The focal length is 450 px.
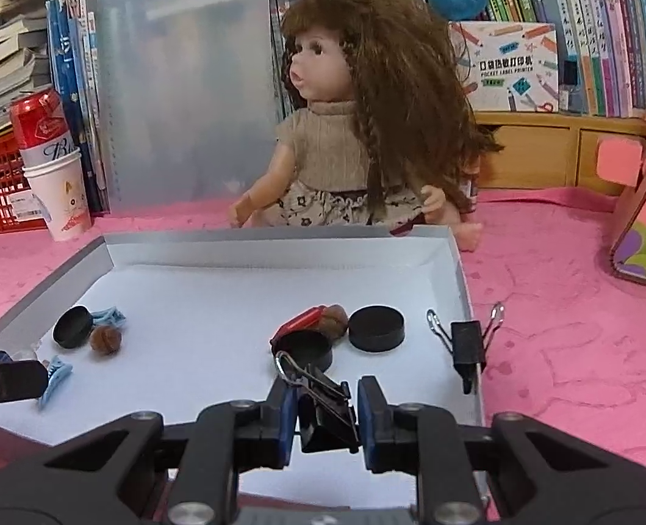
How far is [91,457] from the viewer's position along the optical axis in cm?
7.3

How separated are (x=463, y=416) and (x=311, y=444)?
4.29 inches

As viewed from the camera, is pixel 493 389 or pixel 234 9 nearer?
pixel 493 389

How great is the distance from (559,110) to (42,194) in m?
0.589

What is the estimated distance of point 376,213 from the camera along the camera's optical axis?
39.0 centimetres

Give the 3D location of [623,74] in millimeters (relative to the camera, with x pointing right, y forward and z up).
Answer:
(338, 400, 215)

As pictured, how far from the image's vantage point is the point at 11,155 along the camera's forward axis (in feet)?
1.669

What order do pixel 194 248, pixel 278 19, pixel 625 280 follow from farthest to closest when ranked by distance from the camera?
1. pixel 278 19
2. pixel 194 248
3. pixel 625 280

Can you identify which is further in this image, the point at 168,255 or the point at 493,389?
the point at 168,255

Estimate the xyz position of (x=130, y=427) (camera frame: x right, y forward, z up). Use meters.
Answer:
(-0.039, 0.081, -0.033)

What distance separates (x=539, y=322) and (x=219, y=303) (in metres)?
0.221

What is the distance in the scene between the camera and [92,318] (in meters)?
0.296

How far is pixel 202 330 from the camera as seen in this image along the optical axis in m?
0.292

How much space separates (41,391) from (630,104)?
0.600m

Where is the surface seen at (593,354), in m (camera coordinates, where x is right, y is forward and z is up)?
(0.162, 0.233, -0.054)

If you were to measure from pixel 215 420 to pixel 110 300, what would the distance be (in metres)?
0.294

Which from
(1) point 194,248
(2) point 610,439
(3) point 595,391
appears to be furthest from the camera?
(1) point 194,248

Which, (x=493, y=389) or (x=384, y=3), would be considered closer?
(x=493, y=389)

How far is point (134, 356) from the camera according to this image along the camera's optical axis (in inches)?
10.77

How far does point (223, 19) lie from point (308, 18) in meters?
0.160

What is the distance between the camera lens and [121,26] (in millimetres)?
459

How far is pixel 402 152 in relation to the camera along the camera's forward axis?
0.354 meters

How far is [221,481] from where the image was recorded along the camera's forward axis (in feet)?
0.212
